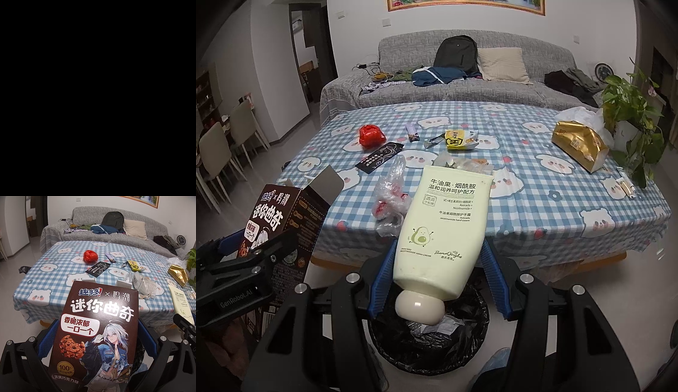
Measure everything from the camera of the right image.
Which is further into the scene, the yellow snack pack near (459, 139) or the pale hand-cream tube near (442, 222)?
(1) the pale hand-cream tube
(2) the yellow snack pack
2
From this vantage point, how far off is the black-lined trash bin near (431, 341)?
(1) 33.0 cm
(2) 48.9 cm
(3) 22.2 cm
2
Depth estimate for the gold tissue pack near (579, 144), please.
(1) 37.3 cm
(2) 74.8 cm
1
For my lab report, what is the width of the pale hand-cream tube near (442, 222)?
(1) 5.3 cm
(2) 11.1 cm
1
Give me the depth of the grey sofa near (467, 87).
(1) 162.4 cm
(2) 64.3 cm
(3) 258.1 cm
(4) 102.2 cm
4
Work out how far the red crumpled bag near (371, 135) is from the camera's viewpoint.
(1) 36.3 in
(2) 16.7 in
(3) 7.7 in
2
